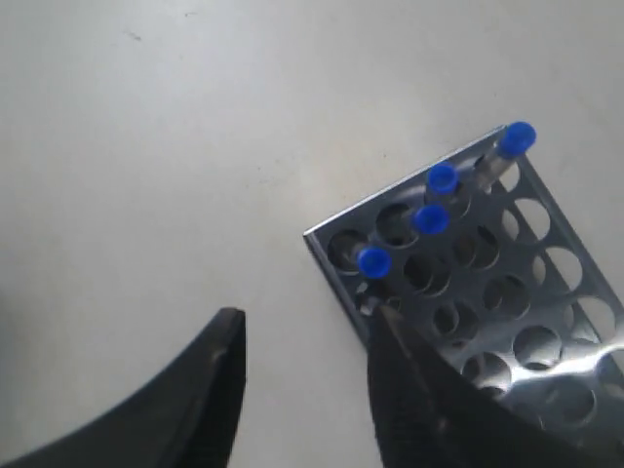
hey which is further back, the spot at [266, 297] or the spot at [336, 248] the spot at [266, 297]
The spot at [491, 52]: less than 600 mm from camera? (yes/no) yes
What is the depth value of the spot at [202, 135]? 320 mm
Give me the range from the camera to the spot at [487, 128]. 307 mm
In this picture, how far from the camera is the spot at [395, 24]? 319 mm
